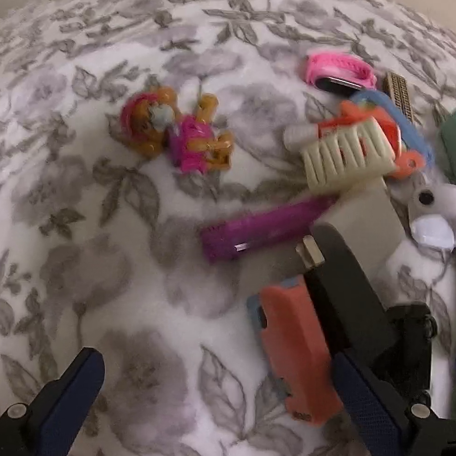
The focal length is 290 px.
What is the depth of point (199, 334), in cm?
15.4
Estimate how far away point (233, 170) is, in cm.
17.2
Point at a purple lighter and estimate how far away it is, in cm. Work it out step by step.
Location: (225, 239)
Opposite edges: (266, 211), (275, 243)
Span in the image = √((275 - 266)² + (243 - 211)²) = 33 px
True span ≈ 1.8 cm
Depth = focal length × true span / span in the image = 290 × 1.8 / 33 = 15.8 cm
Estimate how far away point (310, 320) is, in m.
0.114
